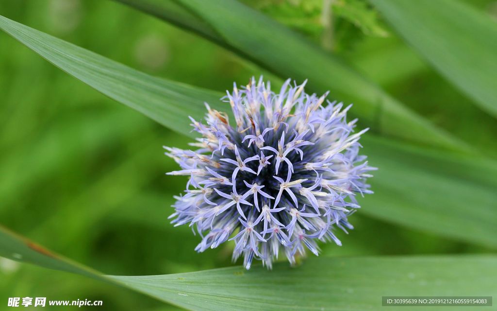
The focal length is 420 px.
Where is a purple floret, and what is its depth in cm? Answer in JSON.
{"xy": [272, 174], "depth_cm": 8.9}
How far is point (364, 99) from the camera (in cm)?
11.2
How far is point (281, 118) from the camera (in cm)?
8.6
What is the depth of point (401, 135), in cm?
11.4
